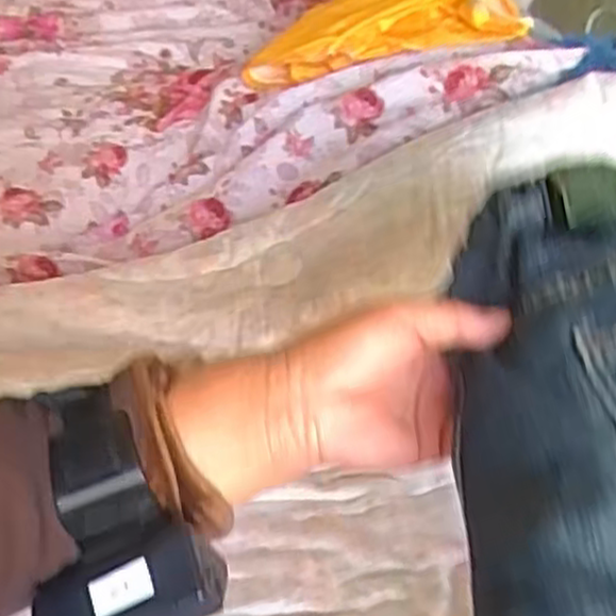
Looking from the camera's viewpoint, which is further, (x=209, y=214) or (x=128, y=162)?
(x=128, y=162)

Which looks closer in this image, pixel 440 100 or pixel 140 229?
pixel 440 100

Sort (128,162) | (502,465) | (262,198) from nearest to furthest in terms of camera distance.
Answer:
(502,465) < (262,198) < (128,162)

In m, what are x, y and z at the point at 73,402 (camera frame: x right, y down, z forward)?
(-0.099, 0.040, 0.344)

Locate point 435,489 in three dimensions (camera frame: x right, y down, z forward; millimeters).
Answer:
(103, 147, 645)

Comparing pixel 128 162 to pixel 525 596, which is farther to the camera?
pixel 128 162

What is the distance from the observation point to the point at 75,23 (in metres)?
1.27

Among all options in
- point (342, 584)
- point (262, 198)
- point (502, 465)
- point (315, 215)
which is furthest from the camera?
point (262, 198)

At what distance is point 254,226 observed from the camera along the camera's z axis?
2.473ft

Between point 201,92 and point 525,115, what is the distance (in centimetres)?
48.9

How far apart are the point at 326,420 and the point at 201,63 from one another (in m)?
0.86

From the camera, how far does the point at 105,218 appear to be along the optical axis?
0.89 metres

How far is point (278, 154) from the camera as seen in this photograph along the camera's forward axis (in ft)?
2.72

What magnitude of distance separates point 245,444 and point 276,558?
29.5cm

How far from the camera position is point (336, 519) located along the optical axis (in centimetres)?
63.7

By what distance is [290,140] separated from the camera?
824 mm

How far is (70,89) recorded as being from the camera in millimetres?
1085

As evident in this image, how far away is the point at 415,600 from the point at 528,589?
1.093ft

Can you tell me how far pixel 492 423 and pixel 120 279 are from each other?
52.4 centimetres

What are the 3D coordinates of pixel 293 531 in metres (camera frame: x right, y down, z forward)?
(-0.012, 0.174, 0.628)

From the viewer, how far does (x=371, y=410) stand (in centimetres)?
35.7

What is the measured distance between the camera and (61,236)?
873 millimetres

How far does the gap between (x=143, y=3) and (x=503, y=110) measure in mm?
951
